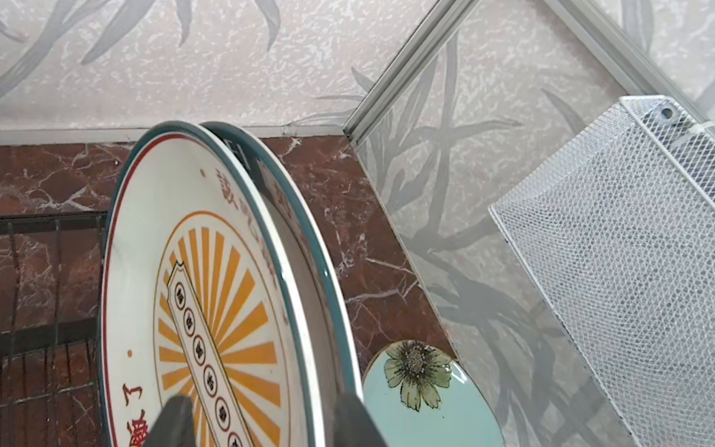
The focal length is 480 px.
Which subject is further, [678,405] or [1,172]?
[678,405]

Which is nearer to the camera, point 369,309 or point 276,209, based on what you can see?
point 276,209

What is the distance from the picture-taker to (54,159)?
1.678 feet

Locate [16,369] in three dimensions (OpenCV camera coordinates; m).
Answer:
(-0.310, 0.126, 0.409)

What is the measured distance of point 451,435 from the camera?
0.649m

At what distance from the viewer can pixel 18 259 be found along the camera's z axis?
1.463 ft

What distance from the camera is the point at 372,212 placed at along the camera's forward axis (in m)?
0.772

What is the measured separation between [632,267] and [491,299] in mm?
191

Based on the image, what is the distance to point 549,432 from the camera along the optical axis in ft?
2.349

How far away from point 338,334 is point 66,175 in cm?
50.2

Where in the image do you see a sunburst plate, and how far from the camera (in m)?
(213, 316), 0.212 m

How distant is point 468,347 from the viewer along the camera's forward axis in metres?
0.784

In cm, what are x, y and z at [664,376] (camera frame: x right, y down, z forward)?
(30.4, 13.9, 59.0)

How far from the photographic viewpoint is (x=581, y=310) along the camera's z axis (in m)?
0.629

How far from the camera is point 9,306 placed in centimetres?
42.4

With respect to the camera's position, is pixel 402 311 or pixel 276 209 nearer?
pixel 276 209

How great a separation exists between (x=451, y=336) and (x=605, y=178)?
0.325 meters

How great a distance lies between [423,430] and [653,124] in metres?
0.398
